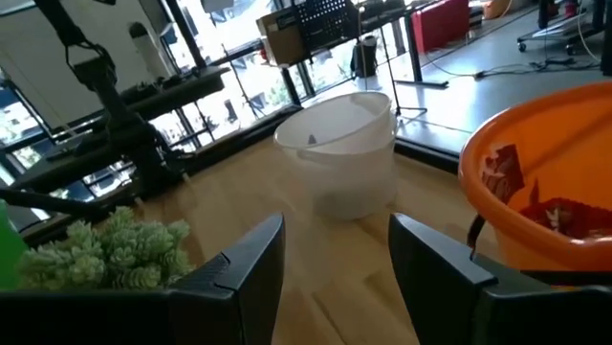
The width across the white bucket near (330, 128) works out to 11 cm.
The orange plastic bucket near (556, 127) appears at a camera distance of 19 cm.
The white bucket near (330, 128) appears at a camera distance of 45 cm.
